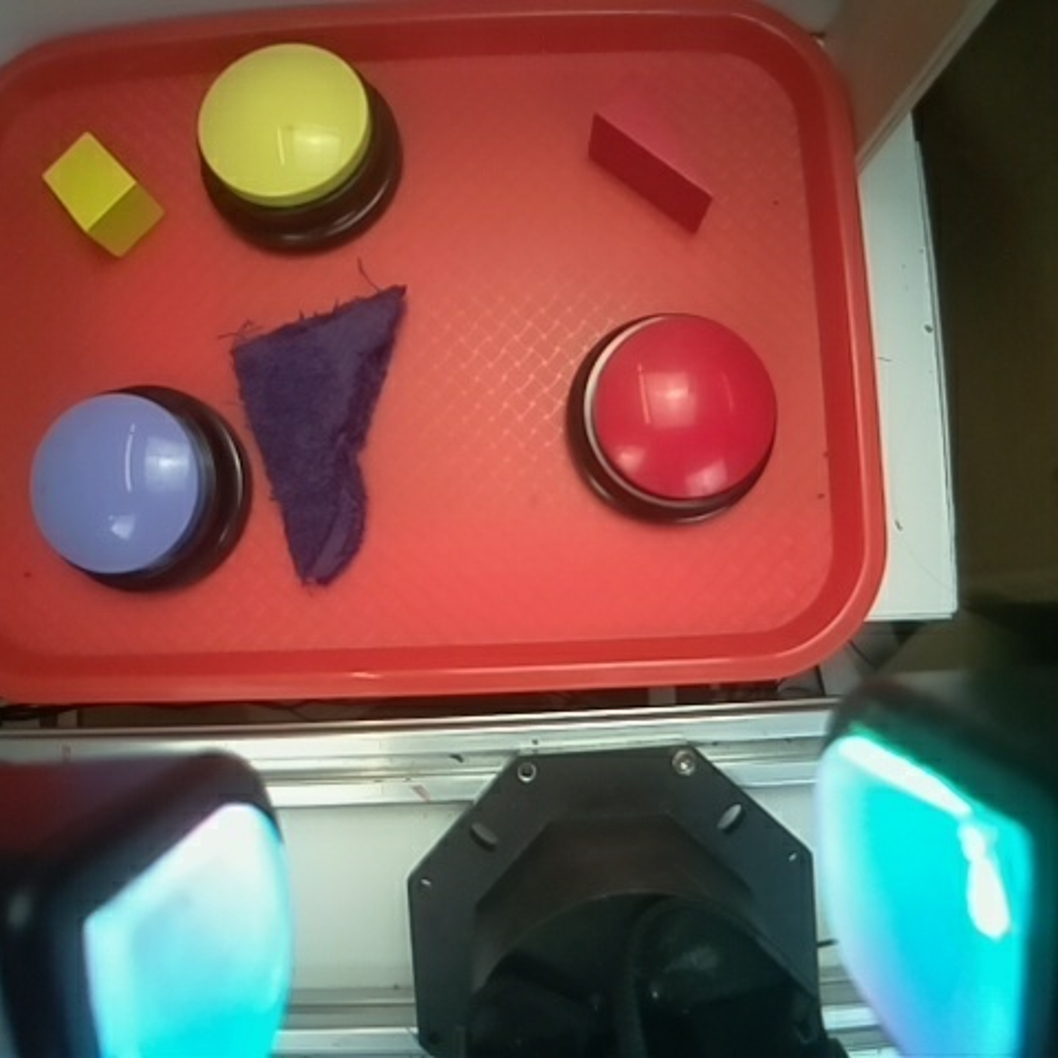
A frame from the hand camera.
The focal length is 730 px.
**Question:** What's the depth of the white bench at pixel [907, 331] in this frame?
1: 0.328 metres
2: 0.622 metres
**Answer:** 1

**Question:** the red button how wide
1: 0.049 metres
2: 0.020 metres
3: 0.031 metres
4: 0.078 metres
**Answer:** 4

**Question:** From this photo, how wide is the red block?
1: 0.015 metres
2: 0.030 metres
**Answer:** 2

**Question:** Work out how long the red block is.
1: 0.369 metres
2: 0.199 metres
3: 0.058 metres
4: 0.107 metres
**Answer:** 3

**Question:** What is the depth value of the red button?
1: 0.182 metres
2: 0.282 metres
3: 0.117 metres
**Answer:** 2

